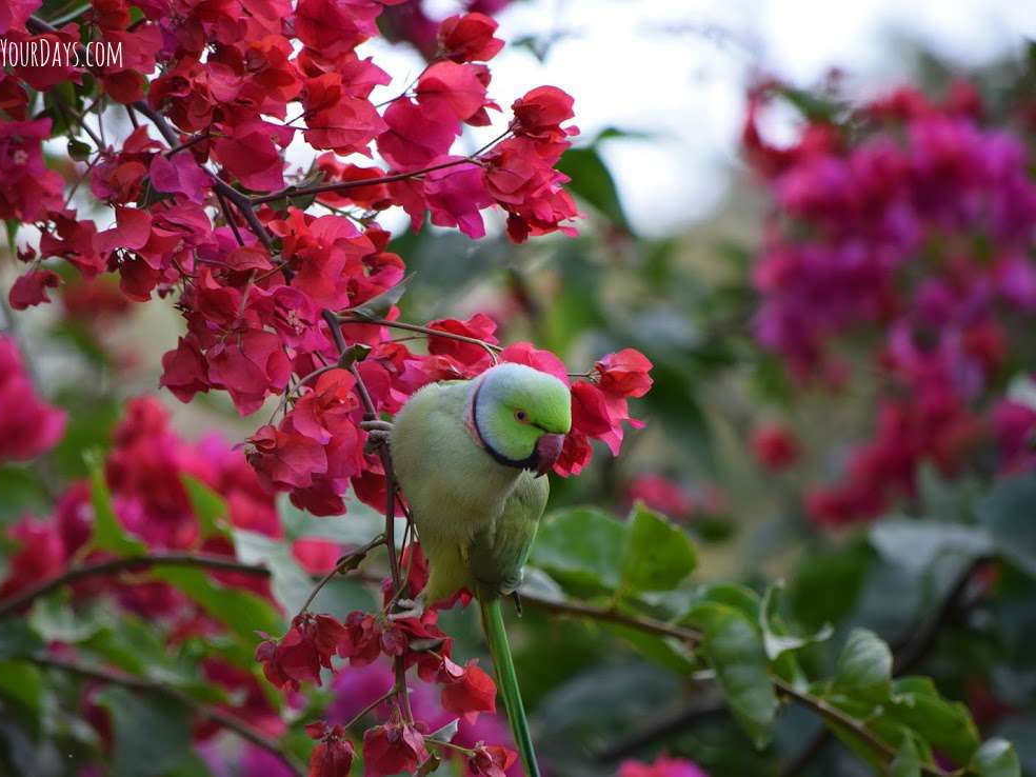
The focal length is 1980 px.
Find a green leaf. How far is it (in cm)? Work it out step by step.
Pixel: (740, 668)
Endpoints: (714, 603), (768, 741)
Span in pixels = sqrt((768 - 714)^2 + (741 - 603)^2) = 148 px
Real span: about 8.0 cm
Depth = focal length * real span / span in pixels = 1980 * 8.0 / 148 = 107.0 cm
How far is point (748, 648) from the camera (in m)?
1.077
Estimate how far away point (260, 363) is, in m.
0.893
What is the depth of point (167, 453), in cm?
142.2
